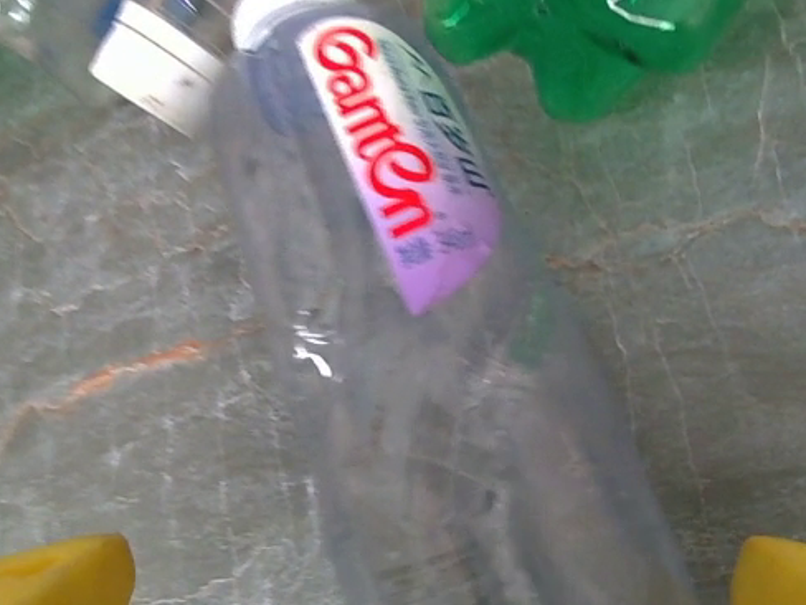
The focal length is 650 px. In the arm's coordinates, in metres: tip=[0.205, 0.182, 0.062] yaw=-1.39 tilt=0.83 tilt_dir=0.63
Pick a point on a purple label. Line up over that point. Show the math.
Purple label: at (423, 210)
Where the gripper would land: (529, 549)
Error right in the picture ≈ -0.002 m
Error up in the picture ≈ 0.056 m
Picture right, in the arm's axes = (cos(yaw), sin(yaw)) = (cos(-1.39), sin(-1.39)) = (0.180, -0.984)
Picture up, in the arm's axes = (-sin(yaw), cos(yaw)) = (0.984, 0.180)
Move = error right × picture right + error up × picture up = -0.002 × (0.180, -0.984) + 0.056 × (0.984, 0.180) = (0.055, 0.012) m
Target = tip + move = (0.205, 0.182) + (0.055, 0.012) = (0.260, 0.194) m
Length of the move = √(0.055² + 0.012²) = 0.056 m
Lined up before moving (within 0.02 m)? 0.056 ≥ 0.02, so no
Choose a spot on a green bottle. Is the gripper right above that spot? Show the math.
Green bottle: at (592, 9)
Where the gripper would land: (529, 549)
Error right in the picture ≈ 0.027 m
Error up in the picture ≈ 0.089 m
Picture right, in the arm's axes = (cos(yaw), sin(yaw)) = (cos(-1.39), sin(-1.39)) = (0.180, -0.984)
Picture up, in the arm's axes = (-sin(yaw), cos(yaw)) = (0.984, 0.180)
Move = error right × picture right + error up × picture up = 0.027 × (0.180, -0.984) + 0.089 × (0.984, 0.180) = (0.092, -0.011) m
Target = tip + move = (0.205, 0.182) + (0.092, -0.011) = (0.297, 0.171) m
Length of the move = √(0.092² + (-0.011)²) = 0.093 m
Lined up (within 0.02 m)? 0.093 ≥ 0.02, so no
